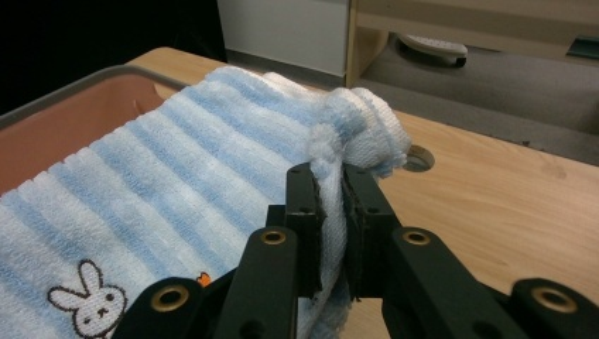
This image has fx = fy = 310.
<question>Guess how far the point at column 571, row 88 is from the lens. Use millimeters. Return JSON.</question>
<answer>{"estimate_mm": 1480}</answer>
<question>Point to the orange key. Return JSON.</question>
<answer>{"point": null}</answer>
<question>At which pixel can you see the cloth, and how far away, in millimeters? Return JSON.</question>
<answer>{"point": [175, 185], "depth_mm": 134}</answer>
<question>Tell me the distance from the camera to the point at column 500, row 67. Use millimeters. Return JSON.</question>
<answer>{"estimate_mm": 1645}</answer>
